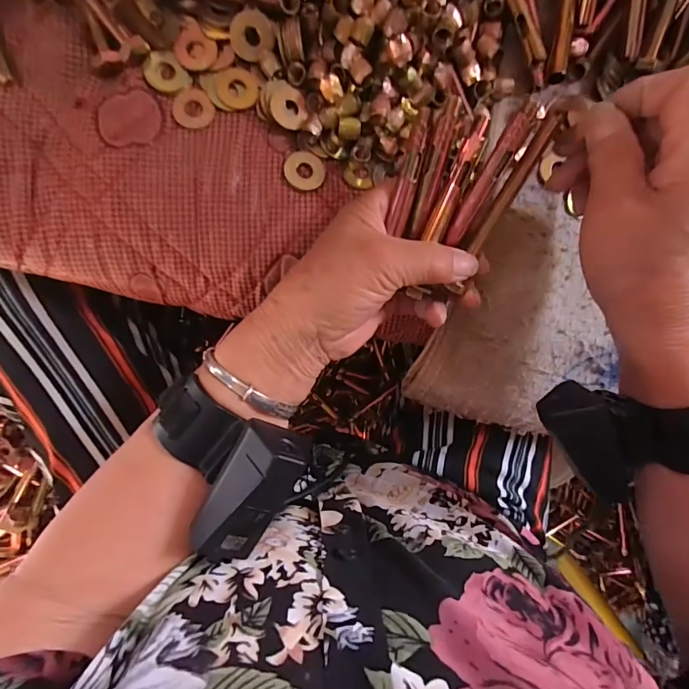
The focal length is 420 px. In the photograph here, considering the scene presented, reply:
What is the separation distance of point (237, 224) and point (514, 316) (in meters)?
0.19

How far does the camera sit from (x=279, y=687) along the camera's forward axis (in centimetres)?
16.3

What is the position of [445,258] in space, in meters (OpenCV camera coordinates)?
(0.053, -0.045, 0.218)

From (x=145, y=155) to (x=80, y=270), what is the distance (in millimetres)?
81

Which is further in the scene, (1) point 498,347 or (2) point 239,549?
(1) point 498,347

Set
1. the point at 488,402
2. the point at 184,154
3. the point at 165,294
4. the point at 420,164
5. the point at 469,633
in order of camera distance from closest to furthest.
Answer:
1. the point at 469,633
2. the point at 420,164
3. the point at 184,154
4. the point at 165,294
5. the point at 488,402

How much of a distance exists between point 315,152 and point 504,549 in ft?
0.89

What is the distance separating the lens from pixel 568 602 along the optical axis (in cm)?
21.4

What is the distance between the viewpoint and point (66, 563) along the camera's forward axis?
20.9cm

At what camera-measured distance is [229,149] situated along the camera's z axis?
0.25 metres

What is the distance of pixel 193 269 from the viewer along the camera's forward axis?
0.866ft

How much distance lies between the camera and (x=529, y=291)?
273 millimetres

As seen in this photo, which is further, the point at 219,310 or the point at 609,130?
the point at 219,310

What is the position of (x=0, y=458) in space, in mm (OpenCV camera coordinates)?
(-374, 124, 452)

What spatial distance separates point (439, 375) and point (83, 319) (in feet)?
0.86

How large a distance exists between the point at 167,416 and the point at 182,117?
0.18 metres

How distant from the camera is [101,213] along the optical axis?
0.798ft

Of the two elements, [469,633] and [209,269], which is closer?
[469,633]

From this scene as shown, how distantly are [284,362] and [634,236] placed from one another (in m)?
0.18

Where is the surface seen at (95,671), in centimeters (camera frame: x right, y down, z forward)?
(-9.8, 12.9, 16.5)

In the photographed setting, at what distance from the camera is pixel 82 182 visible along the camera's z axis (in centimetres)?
24.1

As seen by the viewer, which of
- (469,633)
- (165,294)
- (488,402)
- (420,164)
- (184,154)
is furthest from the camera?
(488,402)

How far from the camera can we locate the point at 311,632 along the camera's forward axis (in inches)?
7.24
